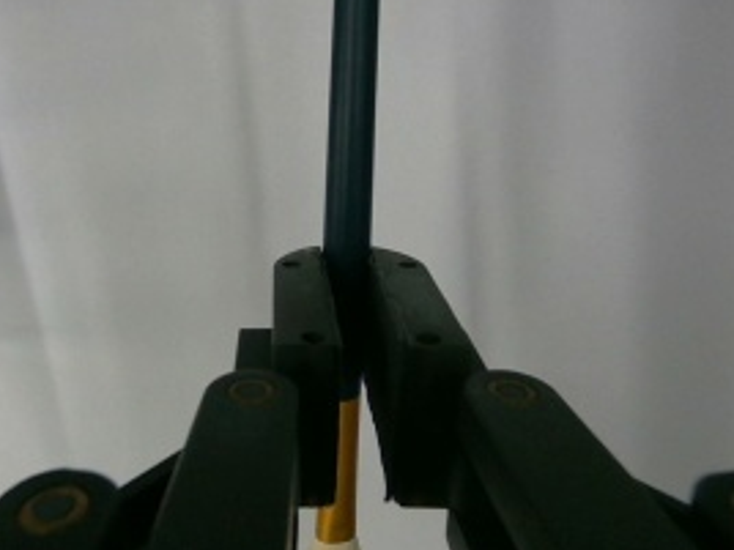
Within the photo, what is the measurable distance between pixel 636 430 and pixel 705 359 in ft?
0.100

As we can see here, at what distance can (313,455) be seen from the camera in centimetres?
7.1

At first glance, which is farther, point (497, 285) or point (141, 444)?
point (141, 444)

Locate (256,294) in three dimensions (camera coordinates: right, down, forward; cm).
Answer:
(-4.0, 0.7, 20.9)

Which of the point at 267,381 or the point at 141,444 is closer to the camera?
the point at 267,381

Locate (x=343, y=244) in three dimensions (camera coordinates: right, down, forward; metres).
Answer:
(-0.004, -0.005, 0.091)

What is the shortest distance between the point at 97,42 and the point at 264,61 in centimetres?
6.0

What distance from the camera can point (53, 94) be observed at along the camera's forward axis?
198 millimetres

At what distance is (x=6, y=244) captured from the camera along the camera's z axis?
0.714ft

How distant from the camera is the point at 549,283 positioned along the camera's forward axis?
0.194m

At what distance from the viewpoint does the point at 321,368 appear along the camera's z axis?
0.230 ft

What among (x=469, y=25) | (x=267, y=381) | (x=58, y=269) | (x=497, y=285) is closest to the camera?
(x=267, y=381)

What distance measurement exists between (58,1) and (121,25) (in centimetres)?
2.5

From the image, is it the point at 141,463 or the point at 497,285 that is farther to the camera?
the point at 141,463

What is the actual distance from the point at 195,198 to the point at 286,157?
0.119 ft

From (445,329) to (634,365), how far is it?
143mm

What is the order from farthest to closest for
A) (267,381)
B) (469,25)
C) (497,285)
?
1. (497,285)
2. (469,25)
3. (267,381)

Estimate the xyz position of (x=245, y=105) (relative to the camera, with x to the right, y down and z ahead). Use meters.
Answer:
(-0.040, -0.056, 0.190)

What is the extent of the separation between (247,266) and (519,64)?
0.108m

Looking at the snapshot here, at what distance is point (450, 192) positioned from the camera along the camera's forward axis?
19.0 centimetres

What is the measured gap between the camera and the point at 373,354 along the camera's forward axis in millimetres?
88

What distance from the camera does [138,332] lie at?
22.0cm

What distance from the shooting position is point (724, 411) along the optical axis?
0.197 m
